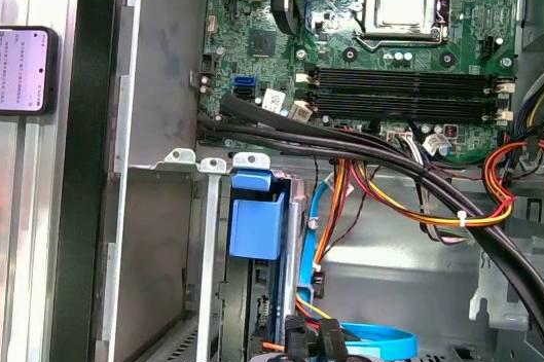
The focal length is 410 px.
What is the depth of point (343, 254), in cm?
33.7
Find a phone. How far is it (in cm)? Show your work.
Position in the image: (7, 70)
Edges: (8, 27), (8, 113)
Span in the image = 113 - 27 = 86 px
Actual span ≈ 7.8 cm
Depth = focal length * actual span / span in the image = 410 * 7.8 / 86 = 37.2 cm
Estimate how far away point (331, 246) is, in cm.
33.3
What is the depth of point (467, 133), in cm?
31.2
